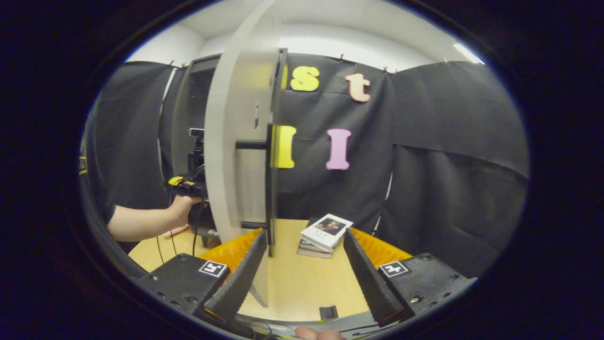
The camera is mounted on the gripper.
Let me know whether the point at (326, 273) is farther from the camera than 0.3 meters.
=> yep
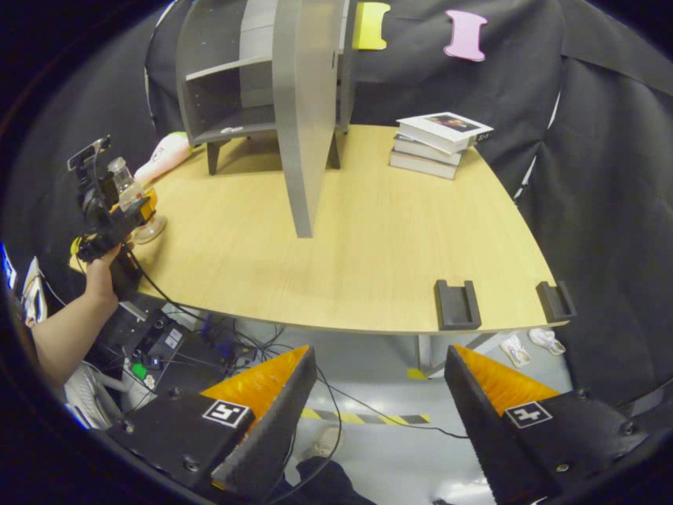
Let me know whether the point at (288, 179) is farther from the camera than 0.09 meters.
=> yep
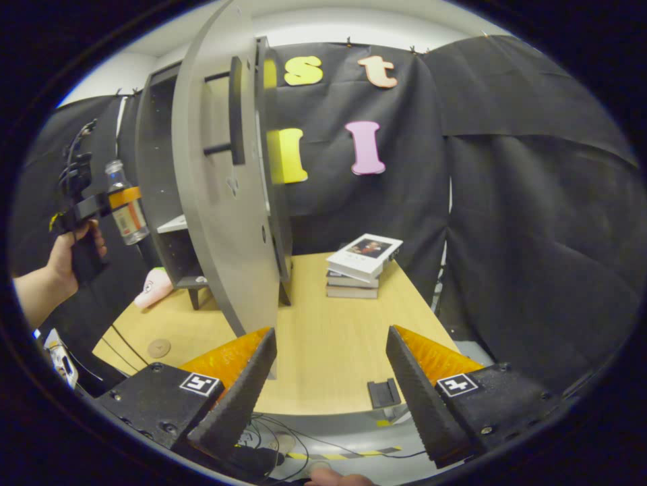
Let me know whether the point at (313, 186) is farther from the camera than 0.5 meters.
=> yep
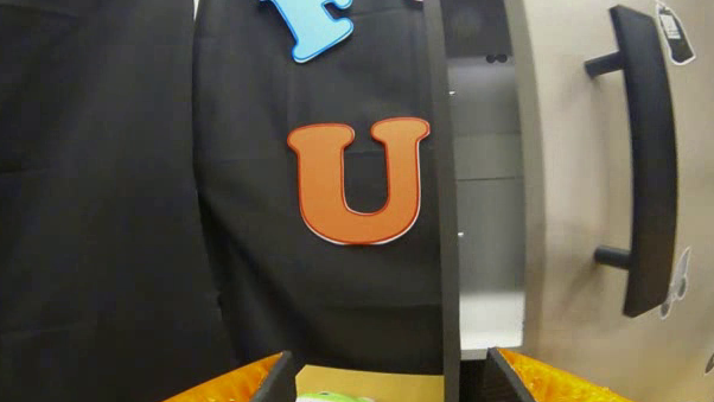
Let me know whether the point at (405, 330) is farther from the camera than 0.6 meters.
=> yep
